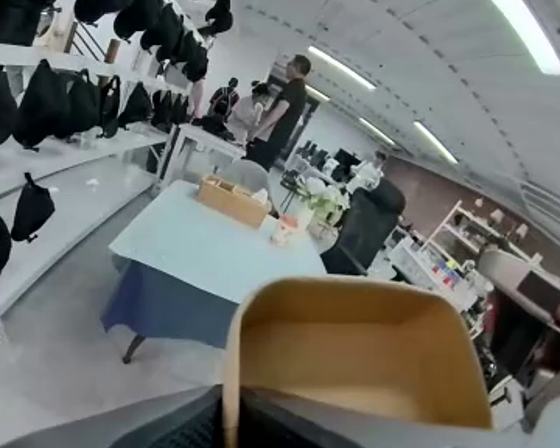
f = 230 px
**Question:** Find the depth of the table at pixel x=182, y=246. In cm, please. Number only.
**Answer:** 62.1

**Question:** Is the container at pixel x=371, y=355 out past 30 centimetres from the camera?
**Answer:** No

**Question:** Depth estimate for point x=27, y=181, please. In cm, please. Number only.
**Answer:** 49.3

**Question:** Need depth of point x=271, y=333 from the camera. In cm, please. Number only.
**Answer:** 14.6

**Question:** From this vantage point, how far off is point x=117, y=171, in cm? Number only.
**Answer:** 185.4

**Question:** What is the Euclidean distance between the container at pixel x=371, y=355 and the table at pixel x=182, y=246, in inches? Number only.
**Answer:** 22.6

